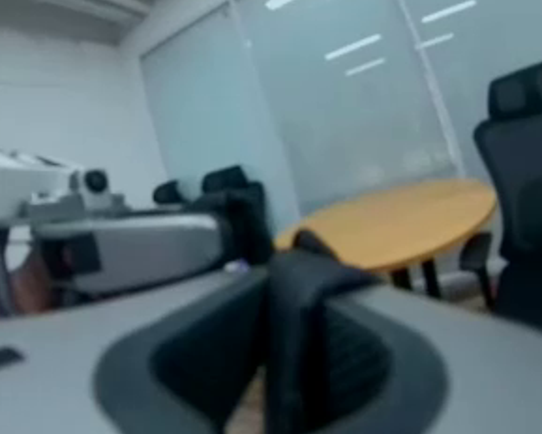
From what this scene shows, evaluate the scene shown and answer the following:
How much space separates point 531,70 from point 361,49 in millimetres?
988

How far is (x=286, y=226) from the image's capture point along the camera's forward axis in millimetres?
2024

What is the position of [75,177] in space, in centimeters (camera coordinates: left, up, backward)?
(13.8, 2.1, -17.8)

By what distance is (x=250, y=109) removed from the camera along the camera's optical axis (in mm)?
1864

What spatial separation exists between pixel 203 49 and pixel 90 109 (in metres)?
1.057

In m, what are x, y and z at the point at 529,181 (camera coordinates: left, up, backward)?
(-0.952, 0.068, -0.833)

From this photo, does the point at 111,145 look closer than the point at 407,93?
No

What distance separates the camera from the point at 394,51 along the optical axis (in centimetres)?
137.3

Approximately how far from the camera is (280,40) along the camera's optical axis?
5.315 ft

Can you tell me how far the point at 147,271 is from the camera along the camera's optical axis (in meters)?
0.126

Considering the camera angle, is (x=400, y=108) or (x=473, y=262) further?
(x=400, y=108)

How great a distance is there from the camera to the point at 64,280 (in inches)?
5.27

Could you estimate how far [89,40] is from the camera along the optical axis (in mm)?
1942

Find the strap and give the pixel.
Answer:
(291,357)

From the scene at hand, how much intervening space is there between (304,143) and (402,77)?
28.89 inches

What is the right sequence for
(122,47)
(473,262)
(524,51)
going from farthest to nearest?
(122,47)
(524,51)
(473,262)

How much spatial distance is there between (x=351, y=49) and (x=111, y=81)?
205.3 cm

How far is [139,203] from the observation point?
223.6 cm
